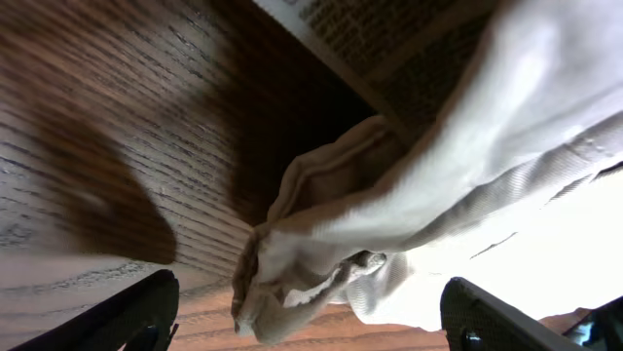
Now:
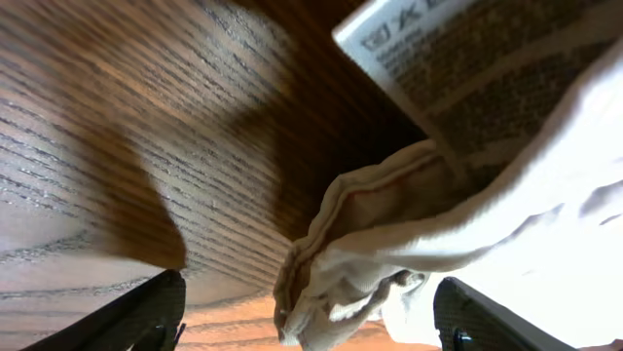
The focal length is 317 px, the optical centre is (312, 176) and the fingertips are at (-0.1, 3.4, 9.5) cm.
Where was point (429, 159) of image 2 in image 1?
[383, 134]
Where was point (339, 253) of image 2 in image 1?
[281, 236]
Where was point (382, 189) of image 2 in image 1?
[338, 169]
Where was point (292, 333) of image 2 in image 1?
[245, 323]
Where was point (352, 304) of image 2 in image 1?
[312, 289]
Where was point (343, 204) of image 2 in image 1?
[301, 187]
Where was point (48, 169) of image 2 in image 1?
out of view
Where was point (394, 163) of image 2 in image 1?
[348, 141]
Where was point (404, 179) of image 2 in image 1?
[360, 158]
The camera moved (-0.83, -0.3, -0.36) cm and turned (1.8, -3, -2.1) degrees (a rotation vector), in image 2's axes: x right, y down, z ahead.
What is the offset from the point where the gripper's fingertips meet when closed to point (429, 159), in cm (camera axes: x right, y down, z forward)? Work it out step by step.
Same point in image 1: (383, 134)
Lens distortion: small
Corrected for the turn = (383, 134) rotated by (-1.8, 3, 2.1) degrees = (402, 147)
Parallax in x = 402 − 429 = -27 px
Pixels from centre = 402 − 312 = 90 px
Depth = (focal length × move right − pixels from centre × move ahead) ÷ parallax = (317 × (-0.83) − 90 × (-0.36)) ÷ (-27) = (-263.11 − (-32.4)) ÷ (-27) = -230.71 ÷ (-27) = 8.5 cm
Right of the camera = (x − centre x) × depth ÷ focal length = (429 − 312) × 8.5 ÷ 317 = 3.1 cm
Down from the camera = (y − centre y) × depth ÷ focal length = (159 − 176) × 8.5 ÷ 317 = -0.5 cm
From the fingertips = (right, down, depth) − fingertips = (3.1, -0.5, 8.5) − (-0.1, 3.4, 9.5) = (3.2, -3.9, -1.0) cm
Is that point where the fingertips would close? no
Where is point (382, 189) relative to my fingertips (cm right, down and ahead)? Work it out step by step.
Same point in image 1: (338, 169)
Lens distortion: small
Corrected for the turn = (338, 169) rotated by (-1.8, 3, 2.1) degrees = (355, 180)
Parallax in x = 355 − 382 = -27 px
Pixels from centre = 355 − 312 = 43 px
Depth = (focal length × move right − pixels from centre × move ahead) ÷ parallax = (317 × (-0.83) − 43 × (-0.36)) ÷ (-27) = (-263.11 − (-15.48)) ÷ (-27) = -247.63 ÷ (-27) = 9.2 cm
Right of the camera = (x − centre x) × depth ÷ focal length = (382 − 312) × 9.2 ÷ 317 = 2.0 cm
Down from the camera = (y − centre y) × depth ÷ focal length = (189 − 176) × 9.2 ÷ 317 = 0.4 cm
From the fingertips = (right, down, depth) − fingertips = (2.0, 0.4, 9.2) − (-0.1, 3.4, 9.5) = (2.1, -3.0, -0.3) cm
Is that point where the fingertips would close? no
